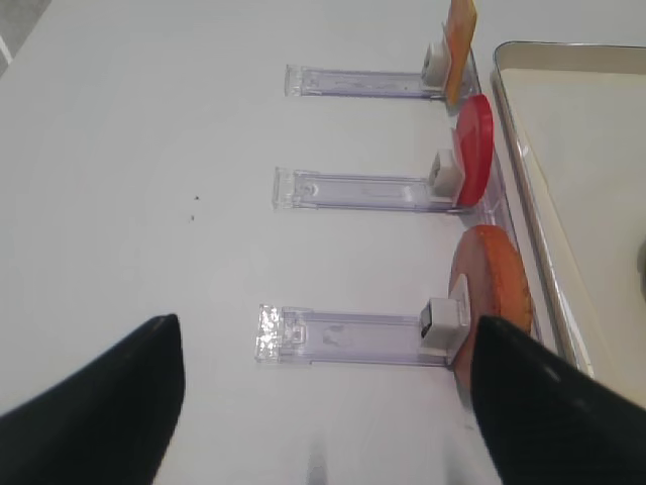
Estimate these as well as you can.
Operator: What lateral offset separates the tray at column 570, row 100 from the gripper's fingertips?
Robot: 237 millimeters to the right.
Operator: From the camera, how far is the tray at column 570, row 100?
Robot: 474 millimeters.
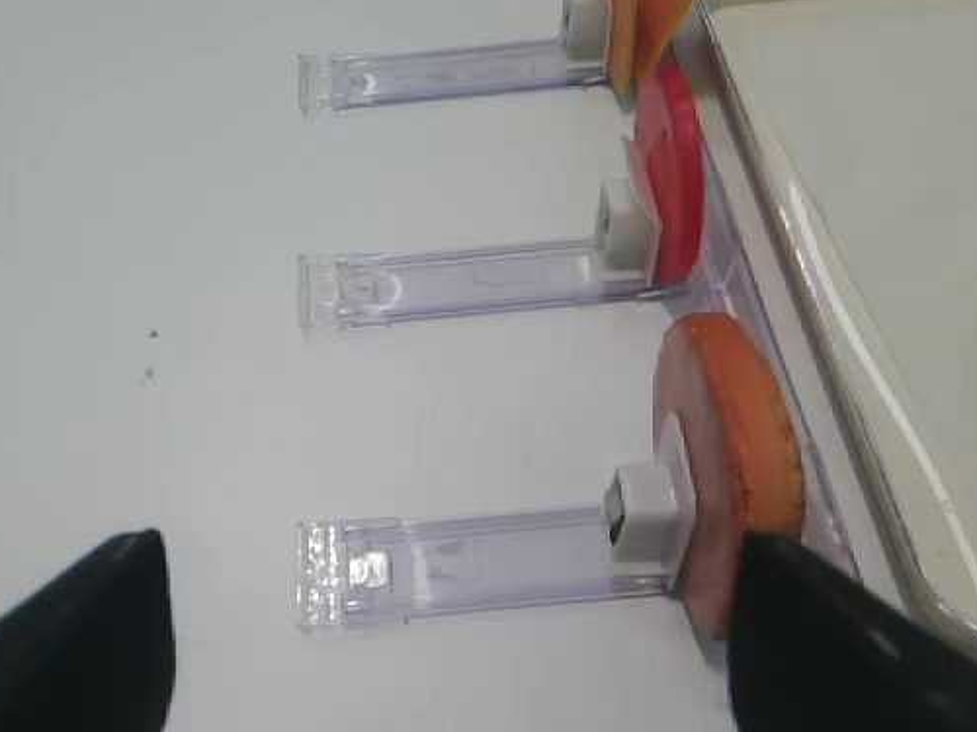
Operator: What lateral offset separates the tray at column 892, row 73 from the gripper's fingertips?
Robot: 218 millimeters to the right.
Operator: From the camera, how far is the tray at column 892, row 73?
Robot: 462 millimeters.
